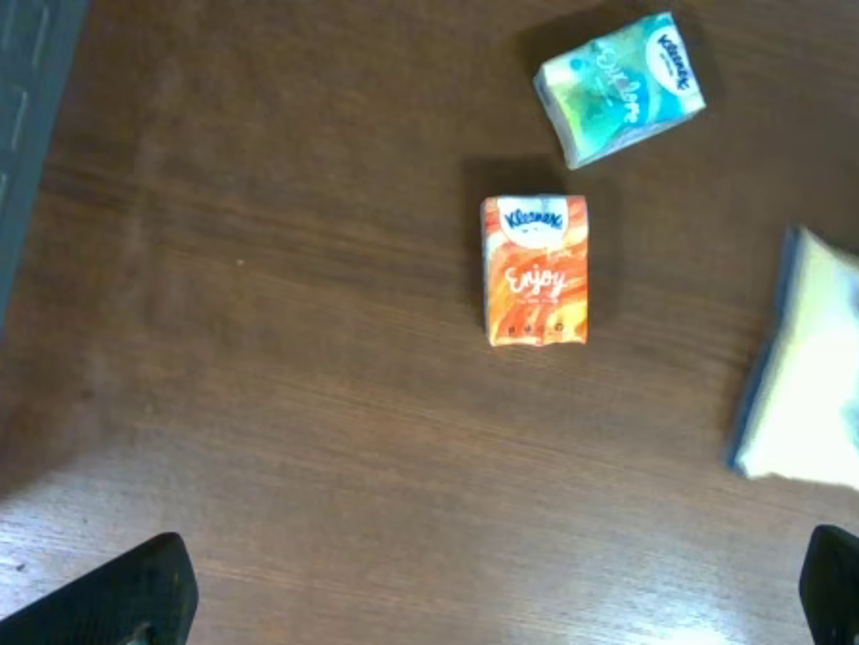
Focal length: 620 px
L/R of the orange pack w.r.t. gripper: right
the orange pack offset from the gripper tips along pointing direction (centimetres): 23.2
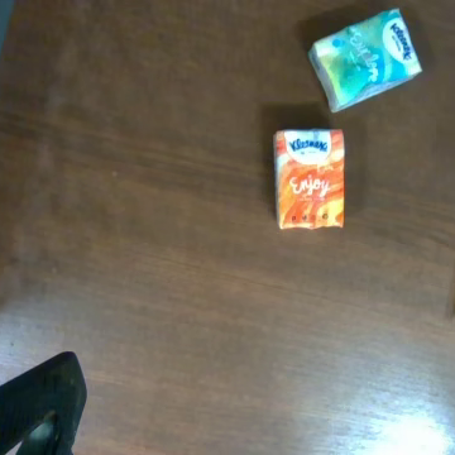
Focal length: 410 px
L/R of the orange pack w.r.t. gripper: right
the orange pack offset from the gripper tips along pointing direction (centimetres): 23.0
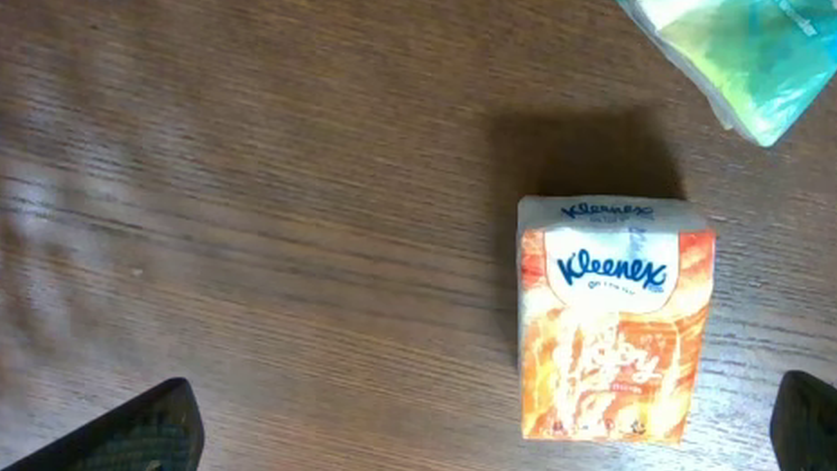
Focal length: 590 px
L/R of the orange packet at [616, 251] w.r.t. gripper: right
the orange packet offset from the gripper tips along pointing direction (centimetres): 6.3
